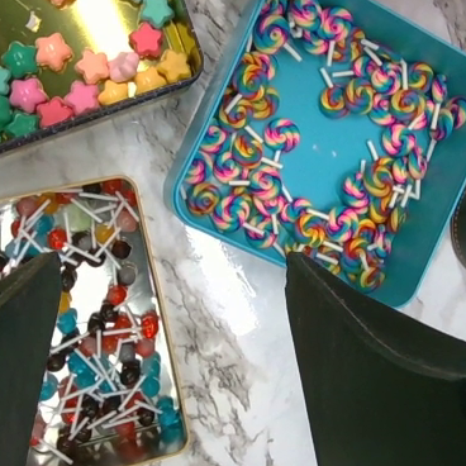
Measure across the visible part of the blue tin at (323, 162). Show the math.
Real size ~ 19.2 cm
Endpoints: (277, 263), (393, 14)
Apparent size = sqrt((393 - 277)**2 + (263 - 14)**2) = 275 px
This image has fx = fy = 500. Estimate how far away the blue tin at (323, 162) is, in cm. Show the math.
Distance from the camera = focal length * real size / apparent size = 500 * 19.2 / 275 = 34.9 cm
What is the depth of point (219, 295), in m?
0.377
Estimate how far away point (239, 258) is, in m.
0.378
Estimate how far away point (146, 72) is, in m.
0.342
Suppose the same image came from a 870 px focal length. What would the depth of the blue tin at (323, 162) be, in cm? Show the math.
Distance from the camera = focal length * real size / apparent size = 870 * 19.2 / 275 = 60.7 cm
